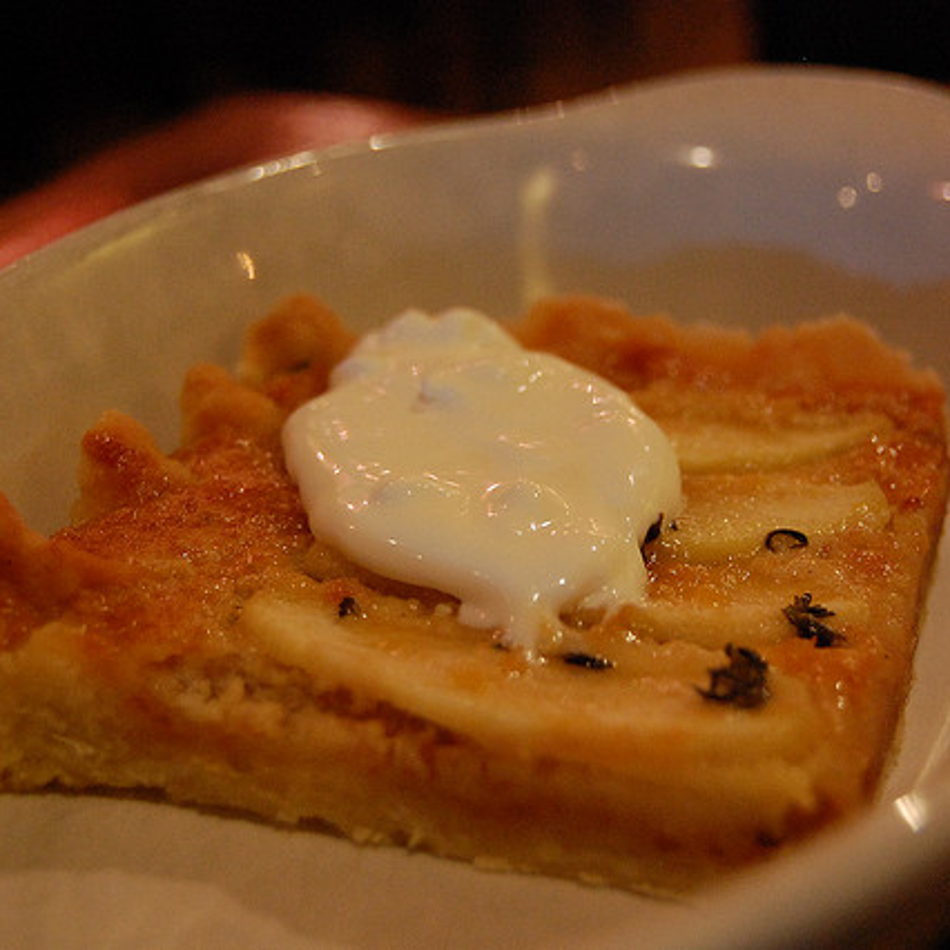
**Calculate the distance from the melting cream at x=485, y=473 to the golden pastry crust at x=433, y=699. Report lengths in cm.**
3.2

